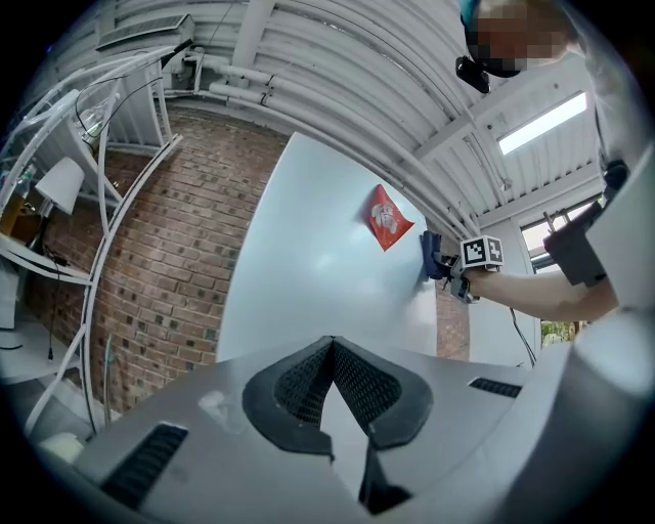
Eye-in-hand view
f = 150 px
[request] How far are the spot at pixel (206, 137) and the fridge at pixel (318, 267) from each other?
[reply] 1392 millimetres.
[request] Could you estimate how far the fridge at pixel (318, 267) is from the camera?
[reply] 242 millimetres.
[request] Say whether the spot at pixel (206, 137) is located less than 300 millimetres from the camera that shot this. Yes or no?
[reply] No.
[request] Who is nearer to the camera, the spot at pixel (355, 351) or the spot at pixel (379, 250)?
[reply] The spot at pixel (355, 351).
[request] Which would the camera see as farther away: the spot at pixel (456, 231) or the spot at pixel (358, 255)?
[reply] The spot at pixel (456, 231).
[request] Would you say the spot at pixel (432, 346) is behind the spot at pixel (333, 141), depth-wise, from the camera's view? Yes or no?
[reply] No.
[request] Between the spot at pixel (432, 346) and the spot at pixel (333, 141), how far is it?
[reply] 1491 millimetres.
